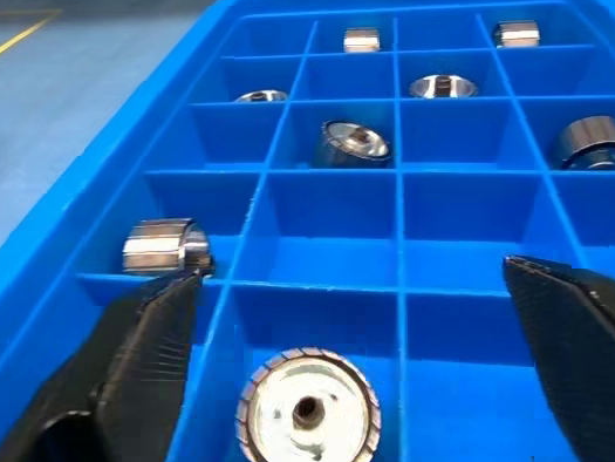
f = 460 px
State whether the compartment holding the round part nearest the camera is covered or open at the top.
It is open at the top.
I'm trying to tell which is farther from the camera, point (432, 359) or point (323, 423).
point (432, 359)
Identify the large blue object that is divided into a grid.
It is a blue tray or bin with divided compartments.
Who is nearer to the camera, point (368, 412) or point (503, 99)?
point (368, 412)
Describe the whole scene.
A blue tray split into many compartments fills most of the view, with shiny cylindrical metal parts sitting in some of them and others left empty. Two dark gripper fingers reach in from the lower left and right. A grey-blue floor with a yellow line shows at the upper left.
